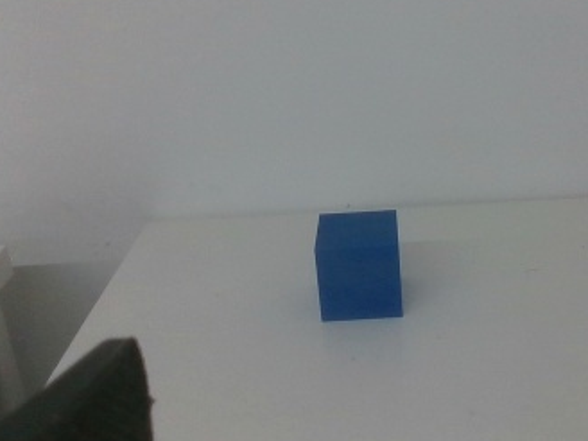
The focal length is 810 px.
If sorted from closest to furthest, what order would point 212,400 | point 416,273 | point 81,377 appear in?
1. point 81,377
2. point 212,400
3. point 416,273

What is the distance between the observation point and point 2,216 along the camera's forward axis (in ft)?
2.297

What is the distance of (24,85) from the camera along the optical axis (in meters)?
0.649

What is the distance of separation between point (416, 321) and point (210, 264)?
0.176m

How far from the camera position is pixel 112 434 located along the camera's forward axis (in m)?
0.109

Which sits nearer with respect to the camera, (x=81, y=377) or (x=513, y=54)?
(x=81, y=377)

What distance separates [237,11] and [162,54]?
6.8 centimetres

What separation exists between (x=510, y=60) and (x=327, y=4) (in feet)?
0.471

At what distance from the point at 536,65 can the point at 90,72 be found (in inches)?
13.41

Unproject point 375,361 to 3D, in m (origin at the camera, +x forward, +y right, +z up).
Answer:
(0.467, 0.047, -0.081)

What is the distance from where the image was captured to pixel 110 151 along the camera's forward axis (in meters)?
0.665

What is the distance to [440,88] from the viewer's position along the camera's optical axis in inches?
24.10

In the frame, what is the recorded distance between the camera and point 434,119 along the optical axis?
2.044ft

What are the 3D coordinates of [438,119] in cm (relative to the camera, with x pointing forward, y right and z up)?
(62.3, 11.2, 7.9)

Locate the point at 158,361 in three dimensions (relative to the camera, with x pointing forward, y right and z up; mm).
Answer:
(497, -79, -83)

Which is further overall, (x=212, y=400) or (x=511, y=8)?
(x=511, y=8)

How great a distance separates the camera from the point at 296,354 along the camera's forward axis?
19.10 inches

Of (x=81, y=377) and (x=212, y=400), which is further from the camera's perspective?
(x=212, y=400)

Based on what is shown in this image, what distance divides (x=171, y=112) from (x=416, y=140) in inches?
7.63

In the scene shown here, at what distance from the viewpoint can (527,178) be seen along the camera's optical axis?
636mm

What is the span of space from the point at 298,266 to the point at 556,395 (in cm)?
22.4

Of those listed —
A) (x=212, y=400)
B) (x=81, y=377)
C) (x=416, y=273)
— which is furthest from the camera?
(x=416, y=273)

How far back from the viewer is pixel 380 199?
25.91 inches
